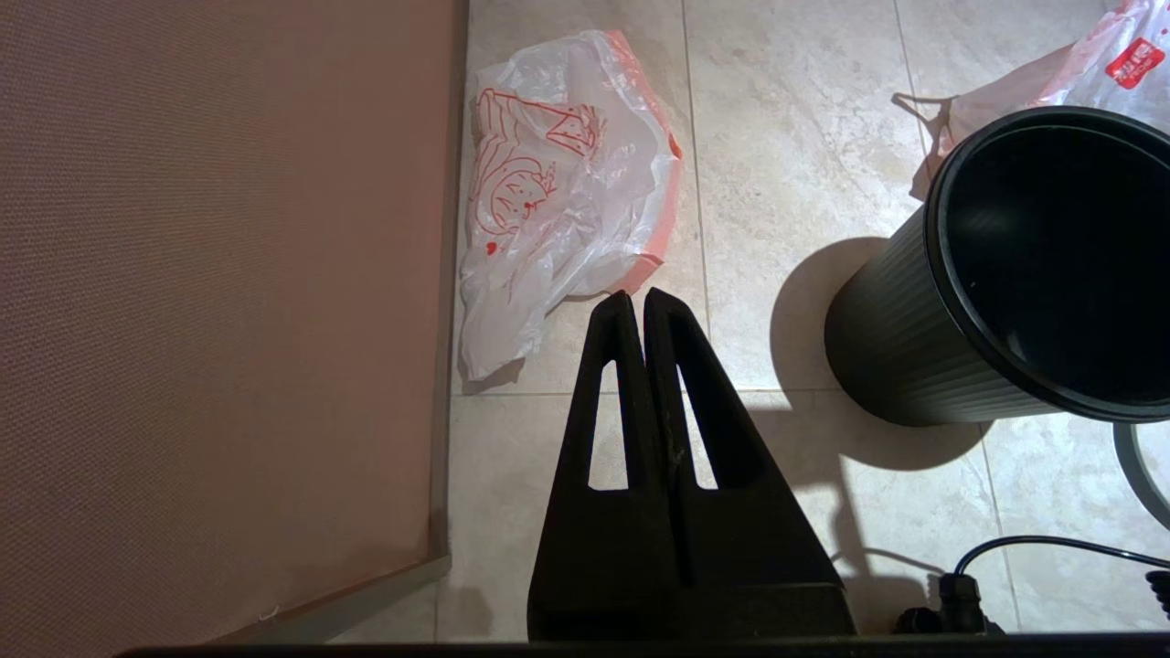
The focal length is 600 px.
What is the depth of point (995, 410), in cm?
49.5
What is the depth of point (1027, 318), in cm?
64.3
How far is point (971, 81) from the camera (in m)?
0.827
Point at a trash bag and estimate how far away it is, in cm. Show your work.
Position in the image: (579, 156)
Endpoints: (467, 200), (674, 214)
Span in the image = √((674 − 467)² + (214 − 200)²) = 207 px
Real span ≈ 24.3 cm
Depth = focal length × real span ÷ span in the image = 600 × 24.3 ÷ 207 = 70.4 cm
